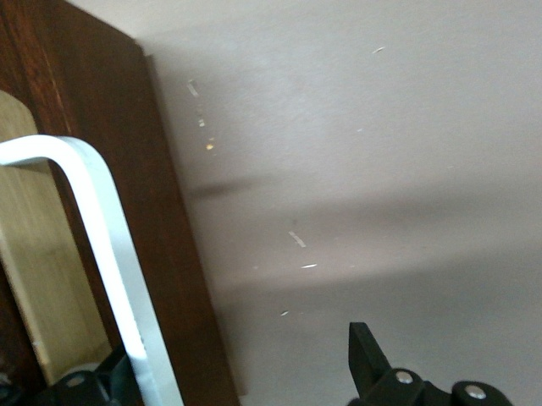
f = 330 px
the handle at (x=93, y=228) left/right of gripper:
Left.
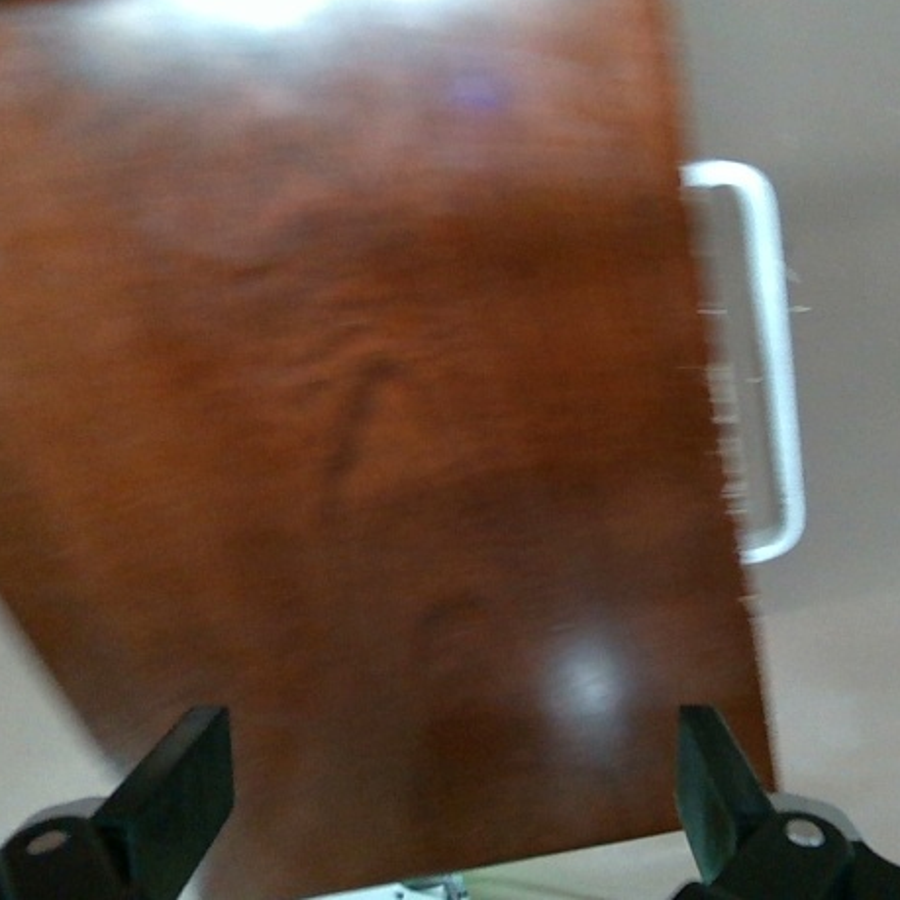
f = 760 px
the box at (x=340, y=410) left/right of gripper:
Left.
